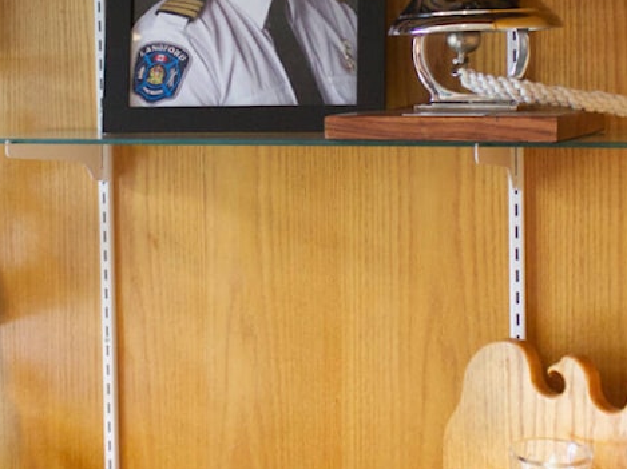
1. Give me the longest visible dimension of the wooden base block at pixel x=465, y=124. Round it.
About 0.2 m.
